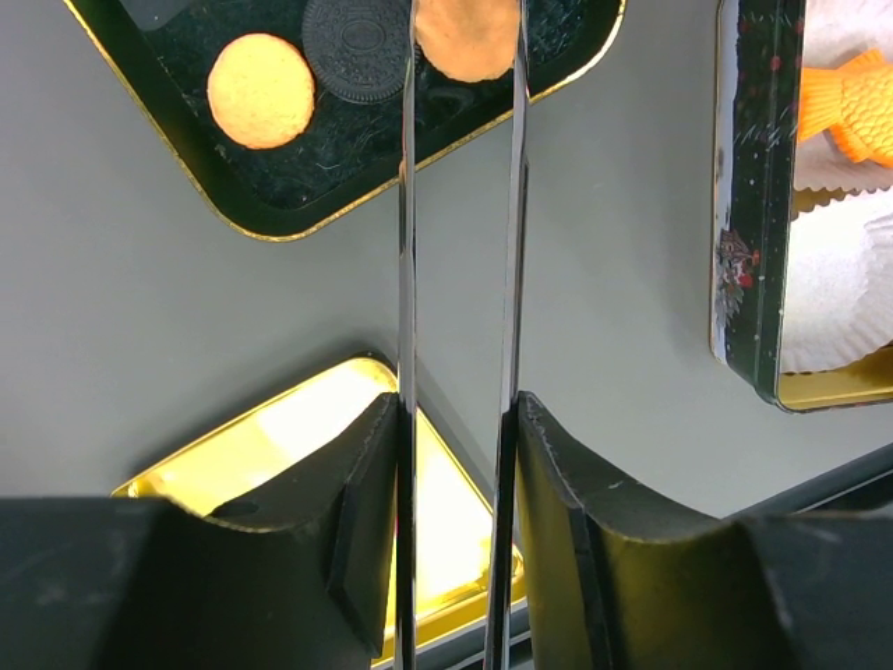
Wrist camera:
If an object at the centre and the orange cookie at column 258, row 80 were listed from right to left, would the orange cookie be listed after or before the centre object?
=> after
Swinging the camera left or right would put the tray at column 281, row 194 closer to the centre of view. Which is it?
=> left
